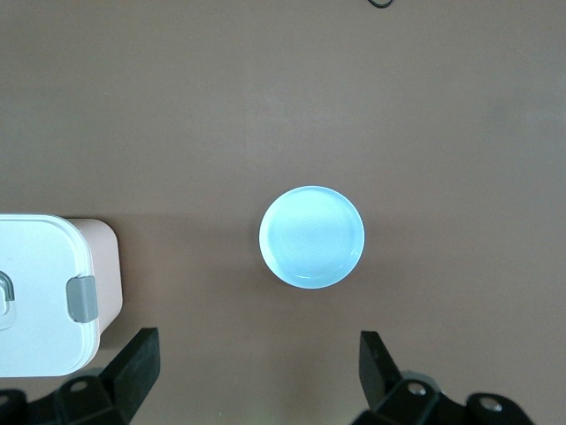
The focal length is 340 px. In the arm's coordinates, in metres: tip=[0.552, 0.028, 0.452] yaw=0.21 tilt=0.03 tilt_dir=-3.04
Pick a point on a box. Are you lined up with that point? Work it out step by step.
Box: pixel (59, 265)
Spot straight below the gripper: (284, 219)
Offset right in the picture ~ -0.310 m
Offset up in the picture ~ -0.042 m
Picture right, in the arm's axes = (cos(yaw), sin(yaw)) = (cos(0.21), sin(0.21)) = (0.978, 0.208)
Picture up, in the arm's axes = (-sin(yaw), cos(yaw)) = (-0.208, 0.978)
Move = offset right * picture right + offset up * picture up = -0.310 * (0.978, 0.208) + (-0.042) * (-0.208, 0.978) = (-0.294, -0.106) m
Target = tip + move = (0.552, 0.028) + (-0.294, -0.106) = (0.258, -0.078) m
Length of the move = sqrt((-0.294)**2 + (-0.106)**2) = 0.313 m
Lined up (within 0.02 m)? 0.313 >= 0.02, so no
